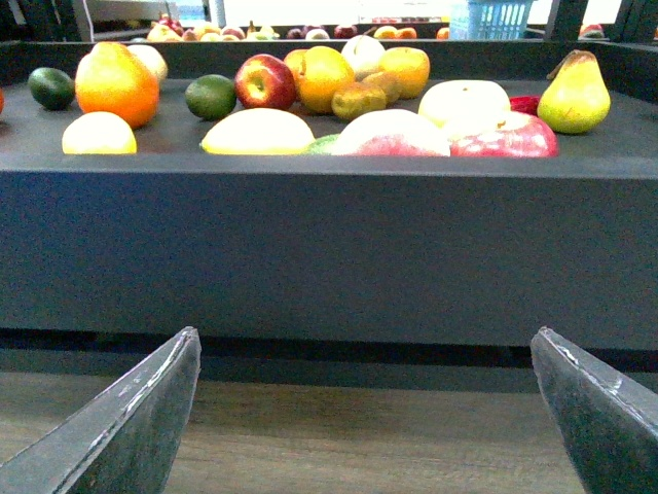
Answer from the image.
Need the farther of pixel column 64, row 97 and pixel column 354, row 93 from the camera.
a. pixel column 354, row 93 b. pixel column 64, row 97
b
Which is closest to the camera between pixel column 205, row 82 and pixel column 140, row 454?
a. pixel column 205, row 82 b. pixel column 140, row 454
b
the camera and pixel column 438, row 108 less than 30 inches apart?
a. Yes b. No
a
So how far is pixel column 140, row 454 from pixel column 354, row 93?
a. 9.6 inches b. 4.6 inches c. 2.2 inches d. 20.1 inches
d
